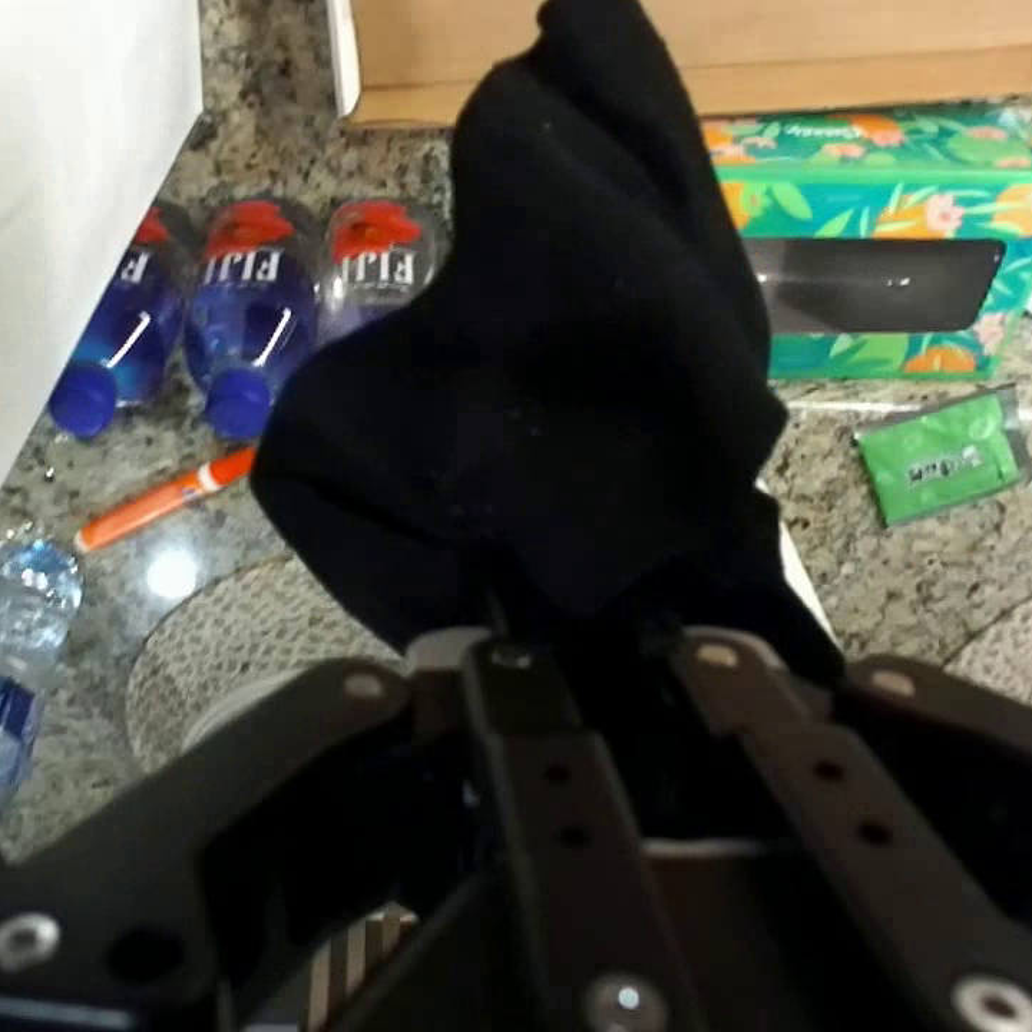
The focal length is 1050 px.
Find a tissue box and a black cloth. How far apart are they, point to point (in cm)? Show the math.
Tissue box: pixel (897, 205), depth ≈ 51.4 cm
Black cloth: pixel (515, 449), depth ≈ 15.0 cm
Gap across the image ≈ 27.7 cm
Depth gap = 51.4 − 15.0 = 36.4 cm
Straight-line distance = √(gap across the image² + depth gap²) = √(27.7² + 36.4²) = 45.7 cm
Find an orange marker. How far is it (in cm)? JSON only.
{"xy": [222, 470], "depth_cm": 58.9}
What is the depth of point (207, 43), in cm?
55.7
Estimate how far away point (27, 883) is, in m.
0.090
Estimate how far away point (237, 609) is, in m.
0.677
